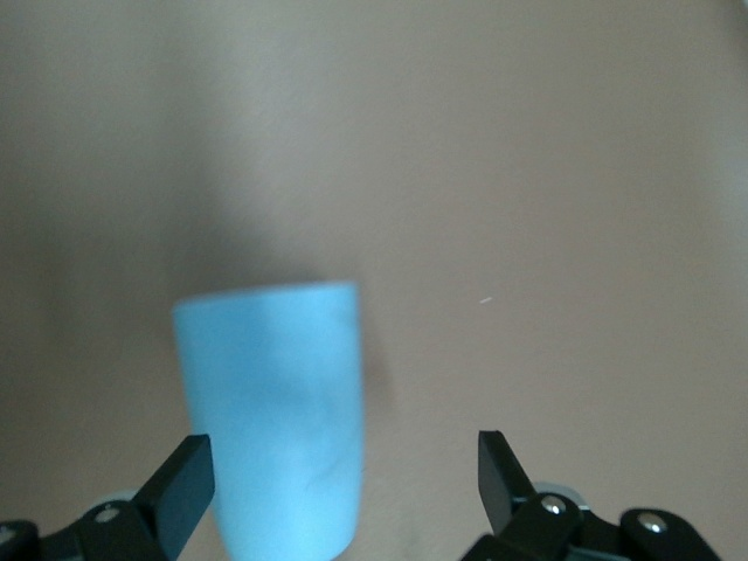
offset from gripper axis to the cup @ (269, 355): Left by 0.033 m, up by 0.027 m.
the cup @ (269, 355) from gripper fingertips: 0.050 m.
